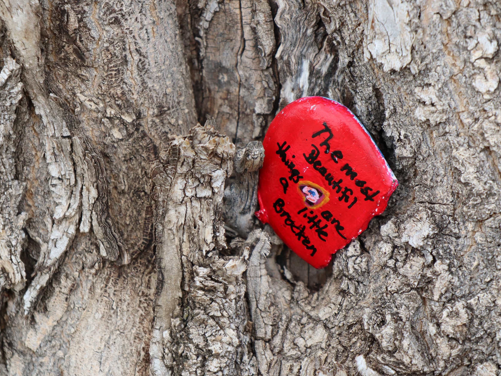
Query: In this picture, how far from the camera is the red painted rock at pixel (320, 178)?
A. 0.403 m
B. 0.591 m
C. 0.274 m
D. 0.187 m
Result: D
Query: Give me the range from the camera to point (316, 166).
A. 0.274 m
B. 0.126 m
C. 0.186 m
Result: C
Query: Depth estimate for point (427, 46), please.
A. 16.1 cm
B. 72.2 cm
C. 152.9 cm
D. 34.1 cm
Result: A
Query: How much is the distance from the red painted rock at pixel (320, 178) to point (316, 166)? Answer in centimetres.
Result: 0.6 cm
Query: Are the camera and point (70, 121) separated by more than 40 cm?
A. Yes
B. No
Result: B
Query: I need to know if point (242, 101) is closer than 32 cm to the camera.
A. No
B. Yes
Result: B
